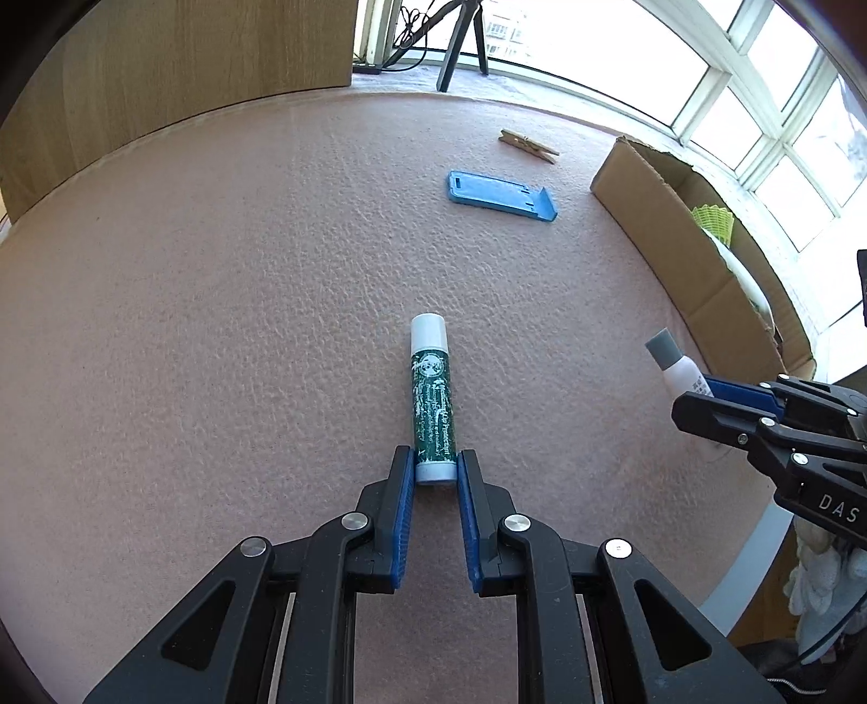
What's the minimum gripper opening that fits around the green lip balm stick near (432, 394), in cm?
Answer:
1.4 centimeters.
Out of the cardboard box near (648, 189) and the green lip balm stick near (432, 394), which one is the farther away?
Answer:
The cardboard box.
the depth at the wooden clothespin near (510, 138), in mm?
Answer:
259 millimeters.
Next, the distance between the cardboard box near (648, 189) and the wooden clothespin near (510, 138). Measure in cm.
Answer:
14.1 centimeters.
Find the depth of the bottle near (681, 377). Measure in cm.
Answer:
12.6 centimeters.
